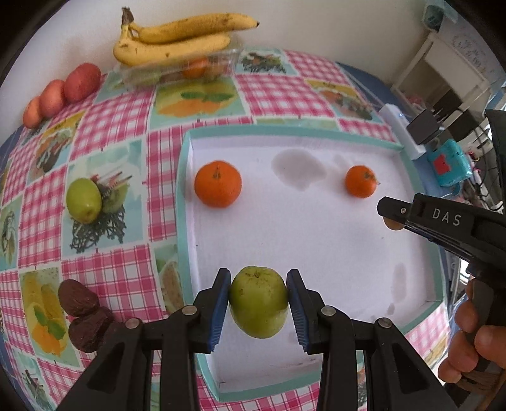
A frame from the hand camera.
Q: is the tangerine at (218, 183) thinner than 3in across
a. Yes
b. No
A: a.
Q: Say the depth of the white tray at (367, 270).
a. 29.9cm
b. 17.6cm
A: b.
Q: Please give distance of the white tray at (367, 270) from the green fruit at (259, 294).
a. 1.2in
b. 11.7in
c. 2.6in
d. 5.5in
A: d.
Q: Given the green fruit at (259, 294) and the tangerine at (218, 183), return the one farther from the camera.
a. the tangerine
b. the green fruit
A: a.
